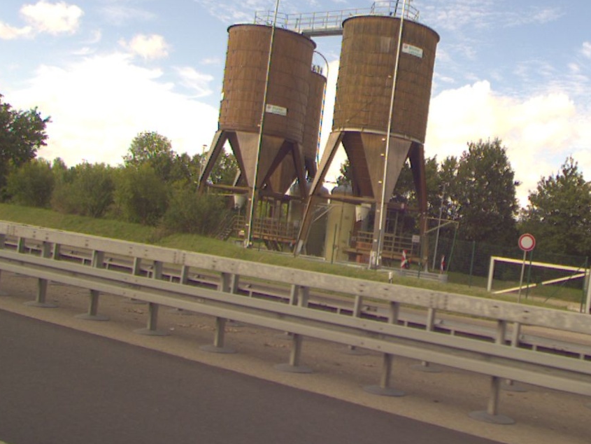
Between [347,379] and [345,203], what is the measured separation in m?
43.5

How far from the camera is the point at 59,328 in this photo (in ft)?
32.3

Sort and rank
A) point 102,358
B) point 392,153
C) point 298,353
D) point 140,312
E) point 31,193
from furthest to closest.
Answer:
1. point 31,193
2. point 392,153
3. point 140,312
4. point 298,353
5. point 102,358

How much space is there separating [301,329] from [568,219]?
46117mm

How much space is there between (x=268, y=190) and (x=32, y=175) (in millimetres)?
15723

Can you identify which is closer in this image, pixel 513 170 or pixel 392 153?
pixel 392 153

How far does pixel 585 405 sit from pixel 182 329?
6186 millimetres

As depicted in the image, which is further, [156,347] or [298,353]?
[298,353]

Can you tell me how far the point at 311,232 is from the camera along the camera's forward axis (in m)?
54.1

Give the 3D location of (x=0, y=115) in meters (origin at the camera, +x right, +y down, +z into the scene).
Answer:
(-18.72, -6.54, 48.65)

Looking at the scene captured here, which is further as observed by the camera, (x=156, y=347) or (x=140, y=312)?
(x=140, y=312)

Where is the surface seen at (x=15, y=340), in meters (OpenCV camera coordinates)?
(-3.18, 1.33, 8.53)

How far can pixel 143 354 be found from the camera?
336 inches

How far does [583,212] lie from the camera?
158 ft

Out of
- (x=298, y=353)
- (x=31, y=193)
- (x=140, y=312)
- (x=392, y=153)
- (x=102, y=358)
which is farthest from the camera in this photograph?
(x=31, y=193)

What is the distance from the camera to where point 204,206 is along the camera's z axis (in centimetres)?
3836

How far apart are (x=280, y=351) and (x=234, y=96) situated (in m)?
41.6

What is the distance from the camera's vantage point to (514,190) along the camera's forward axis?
55.9m

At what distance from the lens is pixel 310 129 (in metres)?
61.4

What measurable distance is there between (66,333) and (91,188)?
36426 mm

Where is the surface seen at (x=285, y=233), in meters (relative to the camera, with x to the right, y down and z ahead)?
(-0.67, 0.94, 56.51)

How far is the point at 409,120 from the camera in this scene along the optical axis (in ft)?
141

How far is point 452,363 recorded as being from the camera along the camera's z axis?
6817 mm
